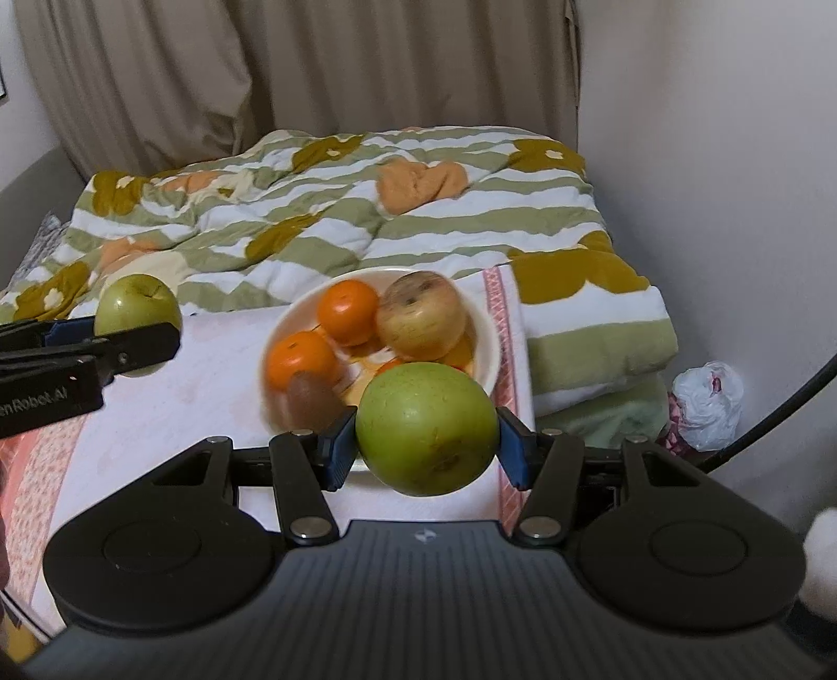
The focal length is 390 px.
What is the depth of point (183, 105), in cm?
106.8
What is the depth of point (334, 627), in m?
0.036
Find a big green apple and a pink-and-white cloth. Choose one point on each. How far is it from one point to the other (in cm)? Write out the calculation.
Big green apple: at (425, 426), depth ≈ 10.8 cm
Pink-and-white cloth: at (100, 449), depth ≈ 28.6 cm
Gap across the image ≈ 35.3 cm
Depth gap = 28.6 - 10.8 = 17.8 cm
Straight-line distance = √(gap across the image² + depth gap²) = √(35.3² + 17.8²) = 39.5 cm
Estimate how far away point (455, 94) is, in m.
1.209
